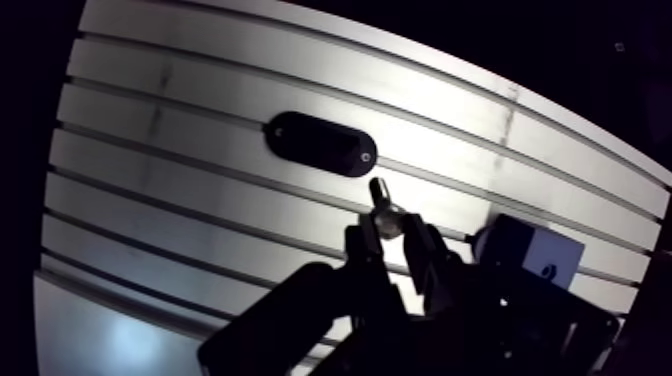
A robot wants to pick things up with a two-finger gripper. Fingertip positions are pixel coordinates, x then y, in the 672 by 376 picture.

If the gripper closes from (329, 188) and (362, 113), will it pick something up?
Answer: Yes

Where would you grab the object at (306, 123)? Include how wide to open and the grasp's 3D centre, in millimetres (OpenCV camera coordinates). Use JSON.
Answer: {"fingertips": [[312, 178], [332, 108]], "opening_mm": 67, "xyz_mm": [1, -45, 354]}

